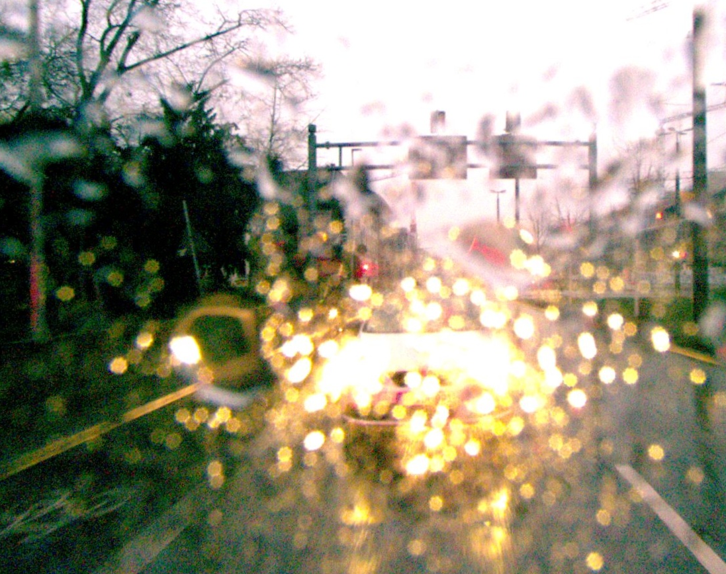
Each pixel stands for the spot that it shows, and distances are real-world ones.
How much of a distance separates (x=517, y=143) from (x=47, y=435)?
20.2 meters

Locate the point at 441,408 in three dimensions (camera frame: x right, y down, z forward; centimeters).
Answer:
(81, 117, 578)

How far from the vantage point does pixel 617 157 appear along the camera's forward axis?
18022 mm

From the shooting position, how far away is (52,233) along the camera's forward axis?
51.4ft

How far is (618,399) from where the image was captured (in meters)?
7.63

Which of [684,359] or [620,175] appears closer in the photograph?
[684,359]

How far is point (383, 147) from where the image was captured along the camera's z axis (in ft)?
77.8

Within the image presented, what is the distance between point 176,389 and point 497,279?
6726cm

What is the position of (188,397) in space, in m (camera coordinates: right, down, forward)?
(-2.36, 1.56, 8.96)

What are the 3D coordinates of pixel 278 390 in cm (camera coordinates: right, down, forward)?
(-118, 158, 951)

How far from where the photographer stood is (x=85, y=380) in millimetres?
8293

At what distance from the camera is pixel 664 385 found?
841 cm

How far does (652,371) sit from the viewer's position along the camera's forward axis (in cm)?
961

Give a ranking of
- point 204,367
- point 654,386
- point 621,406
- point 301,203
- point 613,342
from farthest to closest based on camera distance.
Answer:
point 301,203 → point 613,342 → point 204,367 → point 654,386 → point 621,406

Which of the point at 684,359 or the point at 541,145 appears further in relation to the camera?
the point at 541,145

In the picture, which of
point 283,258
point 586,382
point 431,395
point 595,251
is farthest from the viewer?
point 283,258

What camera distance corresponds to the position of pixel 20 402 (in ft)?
23.4

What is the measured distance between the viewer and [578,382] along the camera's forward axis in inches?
350

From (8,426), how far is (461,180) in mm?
19332

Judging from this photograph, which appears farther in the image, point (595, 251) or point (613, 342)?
point (595, 251)

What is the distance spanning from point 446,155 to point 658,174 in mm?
8322

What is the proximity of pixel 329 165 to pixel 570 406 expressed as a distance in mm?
20674

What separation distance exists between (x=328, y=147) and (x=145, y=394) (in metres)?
16.3
